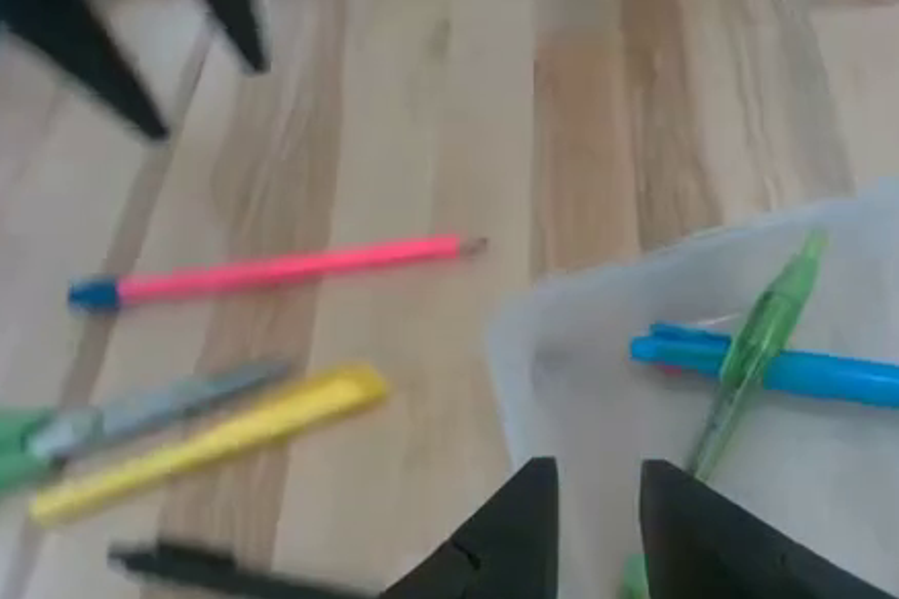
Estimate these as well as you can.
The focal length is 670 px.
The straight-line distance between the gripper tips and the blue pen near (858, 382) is 139 millimeters.
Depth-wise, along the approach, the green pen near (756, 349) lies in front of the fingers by 109 millimeters.
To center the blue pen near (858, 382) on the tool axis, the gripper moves 92 millimeters right and 23 millimeters down.
